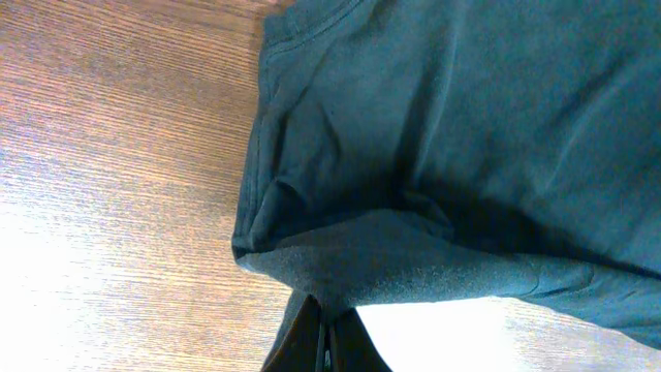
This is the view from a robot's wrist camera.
**Question:** Give me the range from the camera to pixel [409, 117]. I need it in centimeters. Reply in plain English.
**Answer:** Somewhere near 24.7 cm.

**Question:** Give me the range from the camera to pixel [506, 231]. I need it in centimeters. Reply in plain English.
**Answer:** Somewhere near 28.2 cm.

**Question:** Give me the range from the camera to pixel [451, 141]. I need it in centimeters. Reply in plain English.
**Answer:** Somewhere near 25.9 cm.

**Question:** Give me the range from the camera to pixel [434, 156]. I need it in centimeters. Reply in plain English.
**Answer:** Somewhere near 25.7 cm.

**Question:** Give me the range from the camera to pixel [256, 52]. I need it in centimeters. Reply in plain English.
**Answer:** Somewhere near 21.9 cm.

**Question:** Give me the range from the camera to pixel [584, 214]. I need it in centimeters. Reply in plain English.
**Answer:** Somewhere near 29.5 cm.

**Question:** Estimate the camera's range to pixel [615, 292]. I need it in centimeters. Reply in plain English.
**Answer:** Estimated at 30.3 cm.

**Question:** Measure pixel [584, 214] to pixel [615, 292], straight line. I need it in centimeters. Reply in plain English.
**Answer:** 8.1 cm

